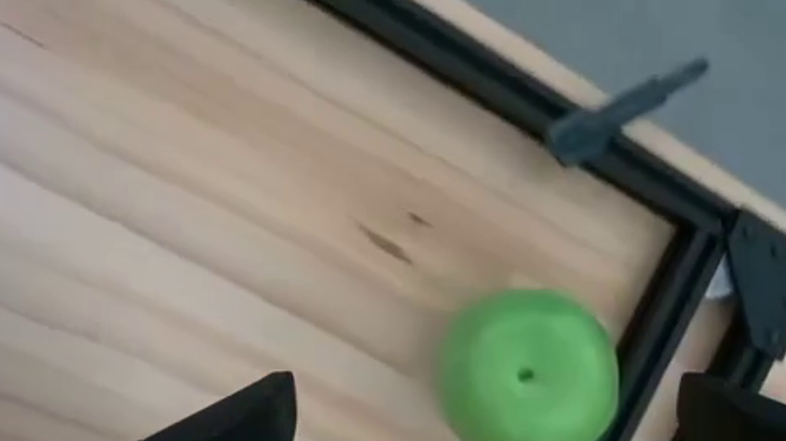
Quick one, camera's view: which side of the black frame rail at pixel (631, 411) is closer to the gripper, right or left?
left

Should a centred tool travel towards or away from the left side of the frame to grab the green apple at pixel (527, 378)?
away from

